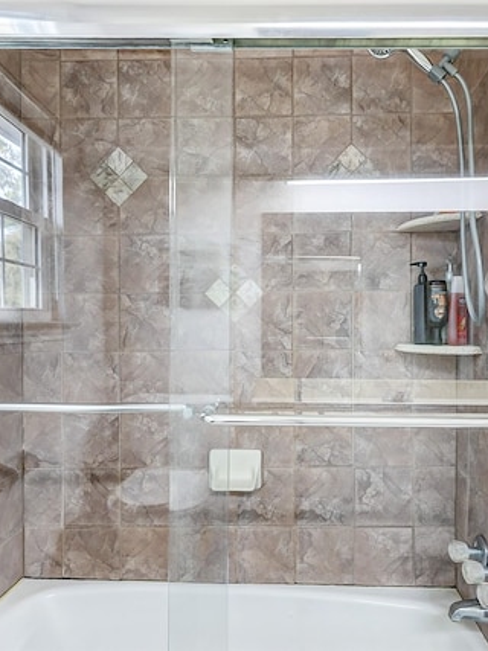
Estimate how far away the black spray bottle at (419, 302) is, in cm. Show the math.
Edge pixels: (419, 261), (420, 345)
Physical size ≈ 21.1 cm
Size in pixels = sqrt((420 - 419)^2 + (345 - 261)^2) = 84 px
Focal length ≈ 510 px
Distance from the camera = focal length * physical size / size in pixels = 510 * 21.1 / 84 = 128.1 cm
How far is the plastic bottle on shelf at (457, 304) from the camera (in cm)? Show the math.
Edge pixels: (451, 262), (450, 345)
Physical size ≈ 20.5 cm
Size in pixels = sqrt((451 - 450)^2 + (345 - 262)^2) = 83 px
Distance from the camera = focal length * physical size / size in pixels = 510 * 20.5 / 83 = 126.0 cm
